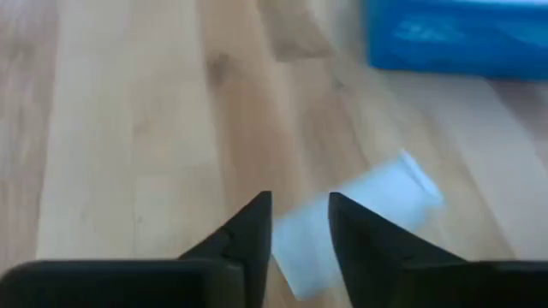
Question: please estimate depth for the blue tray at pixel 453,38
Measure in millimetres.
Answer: about 146 millimetres

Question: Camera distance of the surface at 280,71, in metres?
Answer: about 0.168 metres

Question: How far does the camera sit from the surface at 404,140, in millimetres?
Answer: about 152 millimetres

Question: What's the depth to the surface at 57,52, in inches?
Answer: about 6.6 inches

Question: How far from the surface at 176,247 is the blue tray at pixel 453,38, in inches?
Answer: about 6.9 inches

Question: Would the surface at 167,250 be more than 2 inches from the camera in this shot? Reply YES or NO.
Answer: YES

